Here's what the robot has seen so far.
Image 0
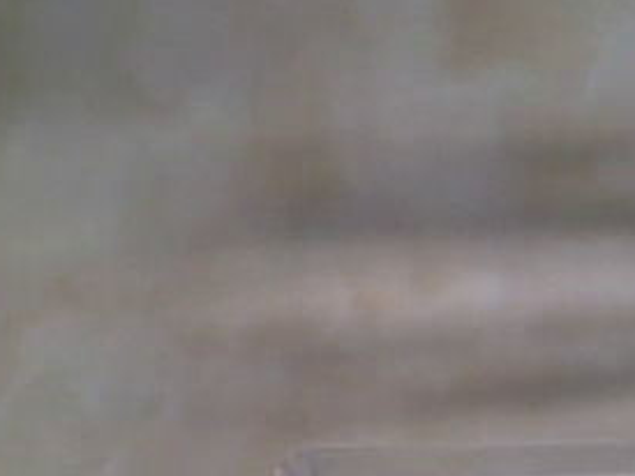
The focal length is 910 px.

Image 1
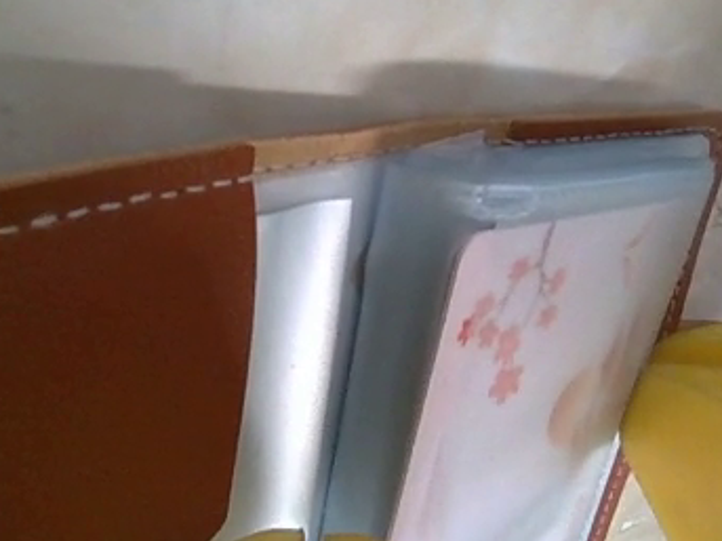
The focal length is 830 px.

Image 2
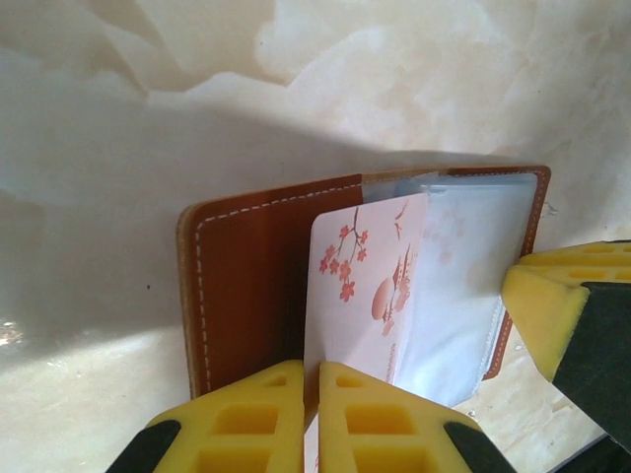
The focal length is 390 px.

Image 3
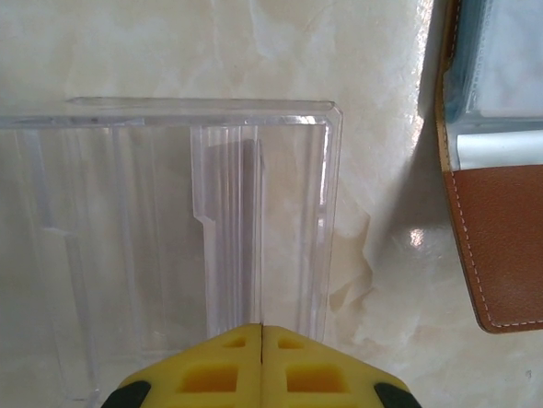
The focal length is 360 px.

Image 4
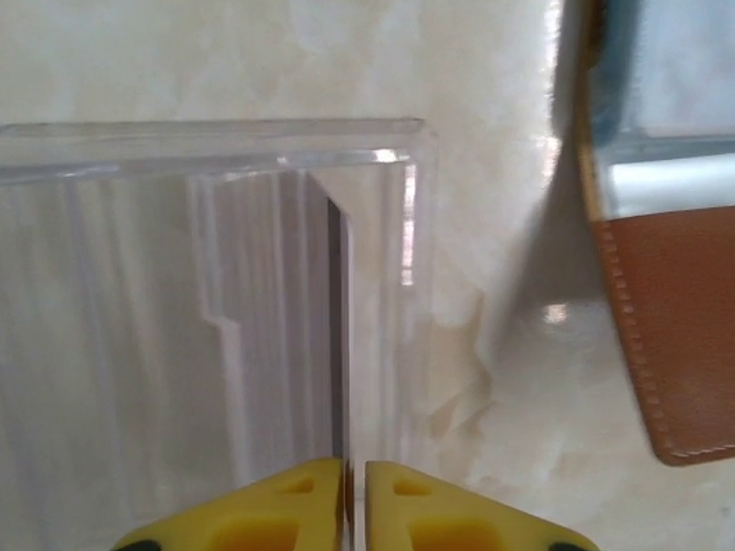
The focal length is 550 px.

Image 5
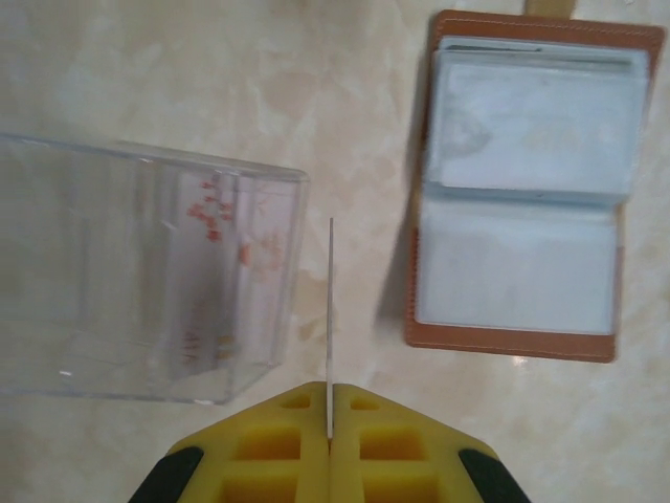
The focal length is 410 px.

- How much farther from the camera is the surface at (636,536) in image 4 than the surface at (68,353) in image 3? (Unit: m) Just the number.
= 0.04
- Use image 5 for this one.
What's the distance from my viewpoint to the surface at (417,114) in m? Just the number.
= 0.20
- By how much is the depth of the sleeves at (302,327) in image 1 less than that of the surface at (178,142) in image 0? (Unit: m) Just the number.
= 0.09
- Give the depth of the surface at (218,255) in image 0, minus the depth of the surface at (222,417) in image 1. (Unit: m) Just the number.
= 0.10
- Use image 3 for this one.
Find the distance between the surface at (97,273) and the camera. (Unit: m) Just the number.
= 0.14
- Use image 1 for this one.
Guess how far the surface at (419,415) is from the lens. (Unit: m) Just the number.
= 0.09
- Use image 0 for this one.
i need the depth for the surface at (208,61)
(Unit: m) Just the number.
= 0.18
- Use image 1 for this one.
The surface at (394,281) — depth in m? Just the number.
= 0.09
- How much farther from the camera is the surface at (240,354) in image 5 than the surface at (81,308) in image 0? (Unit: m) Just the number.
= 0.03
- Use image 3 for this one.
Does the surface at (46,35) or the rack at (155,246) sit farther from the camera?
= rack at (155,246)
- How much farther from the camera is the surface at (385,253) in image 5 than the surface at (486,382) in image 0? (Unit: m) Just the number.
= 0.03
